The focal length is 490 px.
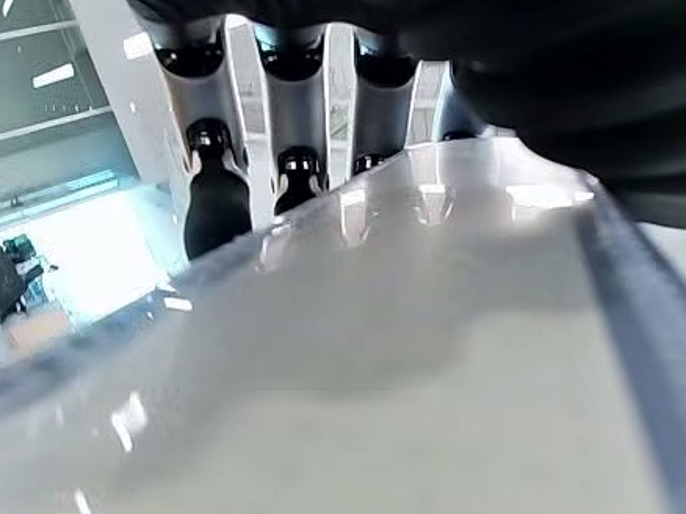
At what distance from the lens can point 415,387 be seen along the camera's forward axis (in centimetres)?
6.4

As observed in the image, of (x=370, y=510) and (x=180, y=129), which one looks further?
(x=180, y=129)

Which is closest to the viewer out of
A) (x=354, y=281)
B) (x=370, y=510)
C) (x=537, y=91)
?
(x=370, y=510)

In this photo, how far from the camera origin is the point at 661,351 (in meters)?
0.062

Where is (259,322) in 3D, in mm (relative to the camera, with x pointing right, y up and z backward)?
(-13, -10, -74)

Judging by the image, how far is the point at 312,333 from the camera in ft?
0.243

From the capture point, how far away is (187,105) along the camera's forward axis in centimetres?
13.7

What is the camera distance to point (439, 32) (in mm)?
66

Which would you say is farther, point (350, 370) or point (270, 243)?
point (270, 243)

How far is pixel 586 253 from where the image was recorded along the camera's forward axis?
87mm

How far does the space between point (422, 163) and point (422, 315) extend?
0.070 m

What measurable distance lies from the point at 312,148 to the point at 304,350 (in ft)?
0.338

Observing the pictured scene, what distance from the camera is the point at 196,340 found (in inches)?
2.69

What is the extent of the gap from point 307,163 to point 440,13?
103 mm

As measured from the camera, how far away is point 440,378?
6.6cm

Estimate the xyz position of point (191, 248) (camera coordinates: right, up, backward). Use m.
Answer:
(-0.042, 0.002, -0.136)

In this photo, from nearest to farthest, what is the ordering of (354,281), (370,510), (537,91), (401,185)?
1. (370,510)
2. (537,91)
3. (354,281)
4. (401,185)

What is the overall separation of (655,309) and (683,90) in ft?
0.101

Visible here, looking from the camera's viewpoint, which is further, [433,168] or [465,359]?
[433,168]

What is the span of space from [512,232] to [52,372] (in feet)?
0.278

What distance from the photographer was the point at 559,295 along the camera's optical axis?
0.078 meters

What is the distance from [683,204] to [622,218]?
0.020 meters

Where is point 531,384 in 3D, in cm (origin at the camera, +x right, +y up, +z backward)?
(2.4, -1.6, -6.2)
